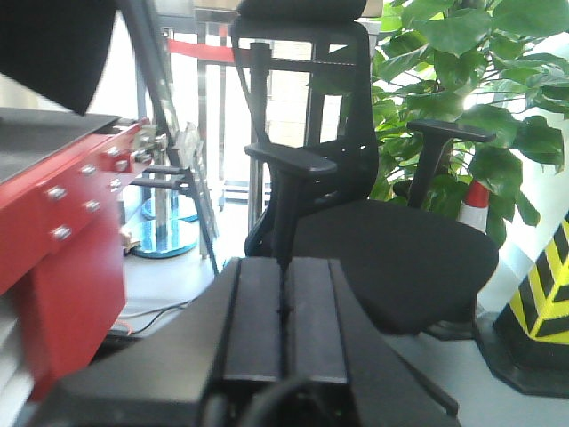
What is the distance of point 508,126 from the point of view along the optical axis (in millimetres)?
1260

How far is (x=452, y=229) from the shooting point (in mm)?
1148

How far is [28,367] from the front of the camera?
0.527m

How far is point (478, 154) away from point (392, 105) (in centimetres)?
33.6

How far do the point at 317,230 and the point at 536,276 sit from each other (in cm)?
71.8

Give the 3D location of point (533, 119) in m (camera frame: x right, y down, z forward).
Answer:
(0.830, -0.232, 1.417)

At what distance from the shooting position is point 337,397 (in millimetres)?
73

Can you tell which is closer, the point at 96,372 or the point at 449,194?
the point at 96,372

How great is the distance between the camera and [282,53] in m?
1.234

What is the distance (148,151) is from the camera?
31.60 inches

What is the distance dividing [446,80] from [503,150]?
30.5cm

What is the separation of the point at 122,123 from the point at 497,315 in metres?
1.390

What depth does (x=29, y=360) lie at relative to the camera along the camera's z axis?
528mm

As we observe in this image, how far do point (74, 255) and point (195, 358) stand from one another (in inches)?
23.29

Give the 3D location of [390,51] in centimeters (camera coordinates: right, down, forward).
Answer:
(39.2, -47.8, 149.2)

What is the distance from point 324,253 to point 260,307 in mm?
936

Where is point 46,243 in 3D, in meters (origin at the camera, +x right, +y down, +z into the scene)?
(-0.251, 0.056, 0.485)

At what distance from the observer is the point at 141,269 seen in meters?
1.793

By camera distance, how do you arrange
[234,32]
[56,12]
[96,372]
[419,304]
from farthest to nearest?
[234,32] → [419,304] → [56,12] → [96,372]

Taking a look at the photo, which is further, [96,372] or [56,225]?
[56,225]

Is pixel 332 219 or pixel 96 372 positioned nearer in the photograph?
pixel 96 372

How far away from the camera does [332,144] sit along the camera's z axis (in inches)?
48.92

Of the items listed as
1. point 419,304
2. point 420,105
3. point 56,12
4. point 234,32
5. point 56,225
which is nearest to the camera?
point 56,225
